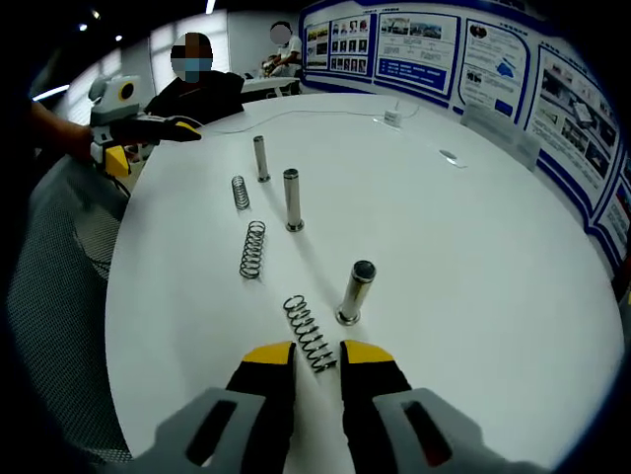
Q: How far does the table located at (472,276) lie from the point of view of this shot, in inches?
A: around 6.2 inches
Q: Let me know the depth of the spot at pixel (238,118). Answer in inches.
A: around 18.6 inches
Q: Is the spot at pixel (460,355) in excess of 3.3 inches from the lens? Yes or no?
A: yes
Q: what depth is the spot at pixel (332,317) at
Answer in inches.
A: around 5.4 inches
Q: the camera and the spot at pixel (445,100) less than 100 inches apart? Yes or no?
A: yes
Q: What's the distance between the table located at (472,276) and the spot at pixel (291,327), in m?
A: around 0.170 metres
